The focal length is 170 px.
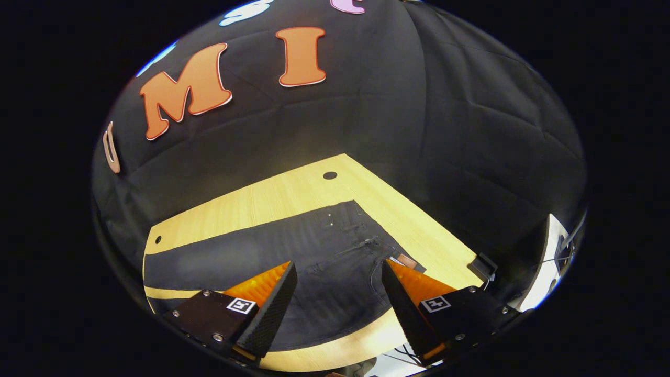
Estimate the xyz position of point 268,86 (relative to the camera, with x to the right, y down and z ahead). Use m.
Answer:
(-0.209, -0.376, 0.392)

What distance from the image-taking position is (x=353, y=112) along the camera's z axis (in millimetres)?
603

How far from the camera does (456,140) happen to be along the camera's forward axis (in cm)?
54.7

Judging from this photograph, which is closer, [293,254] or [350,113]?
[293,254]

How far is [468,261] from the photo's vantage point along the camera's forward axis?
274mm

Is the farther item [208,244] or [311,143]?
[311,143]

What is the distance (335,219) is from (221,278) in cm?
35.2

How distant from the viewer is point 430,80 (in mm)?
464

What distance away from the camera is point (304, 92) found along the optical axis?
1.525 feet

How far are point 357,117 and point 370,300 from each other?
69.2 cm

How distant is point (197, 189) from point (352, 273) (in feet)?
2.11

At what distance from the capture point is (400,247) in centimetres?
34.4

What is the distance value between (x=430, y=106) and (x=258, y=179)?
807 millimetres

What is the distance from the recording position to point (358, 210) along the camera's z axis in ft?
1.53

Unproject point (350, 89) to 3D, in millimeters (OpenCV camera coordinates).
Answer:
(55, -442, 521)

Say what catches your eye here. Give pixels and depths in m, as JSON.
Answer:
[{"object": "pale wooden tabletop", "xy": [282, 196], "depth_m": 0.547}]

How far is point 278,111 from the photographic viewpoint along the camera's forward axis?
47.3 centimetres

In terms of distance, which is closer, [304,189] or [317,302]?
[317,302]
